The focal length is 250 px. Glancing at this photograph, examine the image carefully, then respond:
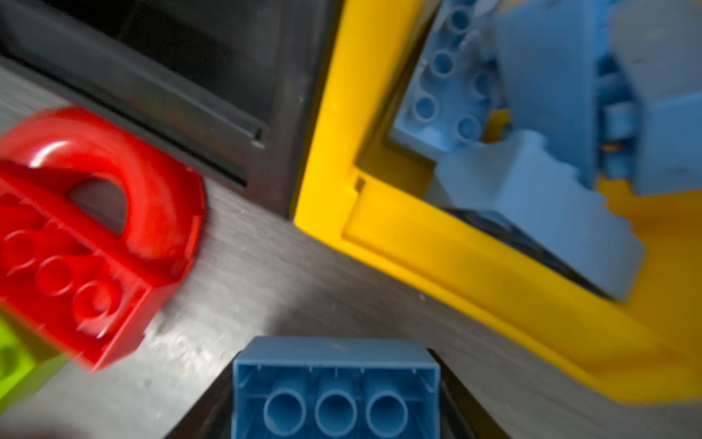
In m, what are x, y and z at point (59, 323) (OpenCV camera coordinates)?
(-0.098, 0.034, 0.086)

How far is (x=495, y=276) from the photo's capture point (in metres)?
0.07

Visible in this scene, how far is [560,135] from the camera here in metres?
0.07

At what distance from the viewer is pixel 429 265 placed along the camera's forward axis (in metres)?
0.07

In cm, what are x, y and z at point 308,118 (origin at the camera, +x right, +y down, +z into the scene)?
(-0.6, -2.1, 5.4)

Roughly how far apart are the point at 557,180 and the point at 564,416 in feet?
0.35

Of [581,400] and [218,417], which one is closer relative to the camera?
[218,417]

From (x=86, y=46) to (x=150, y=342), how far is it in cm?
10.4

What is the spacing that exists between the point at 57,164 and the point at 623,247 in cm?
20.2

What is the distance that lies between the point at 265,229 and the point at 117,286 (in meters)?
0.06

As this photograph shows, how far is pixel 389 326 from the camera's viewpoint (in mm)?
108

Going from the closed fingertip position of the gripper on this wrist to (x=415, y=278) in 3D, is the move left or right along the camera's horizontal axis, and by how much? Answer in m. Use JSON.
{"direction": "right", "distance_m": 0.025}

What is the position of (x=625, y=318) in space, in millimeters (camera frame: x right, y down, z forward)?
(78, 25, 67)

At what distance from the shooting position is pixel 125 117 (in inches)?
3.07

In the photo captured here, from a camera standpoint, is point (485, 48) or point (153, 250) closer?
point (485, 48)

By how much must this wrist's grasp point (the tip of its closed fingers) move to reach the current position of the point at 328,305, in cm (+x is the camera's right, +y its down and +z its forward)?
(-0.3, -1.6, 1.4)

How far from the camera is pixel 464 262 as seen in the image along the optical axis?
0.227 ft

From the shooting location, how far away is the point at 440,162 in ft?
0.29

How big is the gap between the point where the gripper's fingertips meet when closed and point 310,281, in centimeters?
3.1

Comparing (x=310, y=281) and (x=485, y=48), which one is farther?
(x=310, y=281)

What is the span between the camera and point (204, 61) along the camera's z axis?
0.11 metres

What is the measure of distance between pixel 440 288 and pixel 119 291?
0.11 meters

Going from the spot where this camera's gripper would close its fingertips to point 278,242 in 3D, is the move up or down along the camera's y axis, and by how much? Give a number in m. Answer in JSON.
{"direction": "up", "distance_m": 0.041}

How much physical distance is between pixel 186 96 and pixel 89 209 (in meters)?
0.09

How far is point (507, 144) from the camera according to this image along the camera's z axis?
66 millimetres
